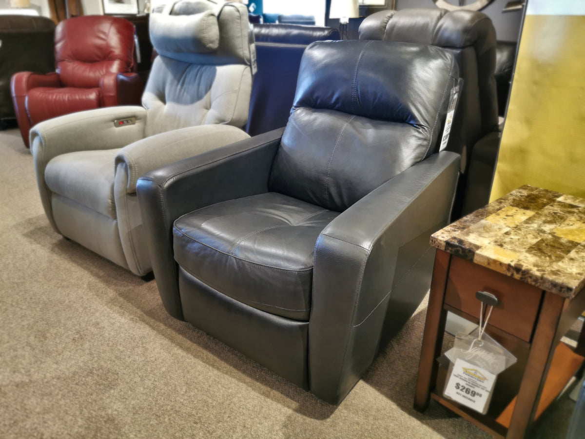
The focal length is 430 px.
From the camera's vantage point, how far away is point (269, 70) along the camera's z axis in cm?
231

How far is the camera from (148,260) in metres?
1.79

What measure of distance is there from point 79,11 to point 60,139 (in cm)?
393

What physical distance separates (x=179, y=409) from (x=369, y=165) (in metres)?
0.95

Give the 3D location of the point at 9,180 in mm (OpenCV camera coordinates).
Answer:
(-1935, -265, 2961)

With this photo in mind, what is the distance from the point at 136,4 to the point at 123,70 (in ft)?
6.99

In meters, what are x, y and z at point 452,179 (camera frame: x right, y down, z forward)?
(0.52, -0.13, 1.43)

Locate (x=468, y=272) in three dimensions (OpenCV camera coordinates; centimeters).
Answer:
(41, 12, 101)

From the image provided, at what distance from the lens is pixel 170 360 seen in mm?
1430

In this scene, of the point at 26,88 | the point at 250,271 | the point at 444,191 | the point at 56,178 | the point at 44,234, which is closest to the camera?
the point at 250,271

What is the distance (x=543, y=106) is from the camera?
1.30 meters

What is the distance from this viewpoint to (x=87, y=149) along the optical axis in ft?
6.82

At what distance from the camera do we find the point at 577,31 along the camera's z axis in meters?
1.18

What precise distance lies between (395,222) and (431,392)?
0.52m

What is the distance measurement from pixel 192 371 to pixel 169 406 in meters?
0.14

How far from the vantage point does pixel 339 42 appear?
1.62 metres

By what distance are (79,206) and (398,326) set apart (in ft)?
4.69

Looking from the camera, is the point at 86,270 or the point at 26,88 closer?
the point at 86,270

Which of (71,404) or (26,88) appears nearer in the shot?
(71,404)

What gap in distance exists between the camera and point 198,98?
215 centimetres

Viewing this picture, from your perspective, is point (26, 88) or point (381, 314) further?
point (26, 88)

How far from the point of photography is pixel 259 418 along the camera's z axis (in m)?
1.22

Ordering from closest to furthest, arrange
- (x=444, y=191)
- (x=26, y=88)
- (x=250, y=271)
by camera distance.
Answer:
1. (x=250, y=271)
2. (x=444, y=191)
3. (x=26, y=88)
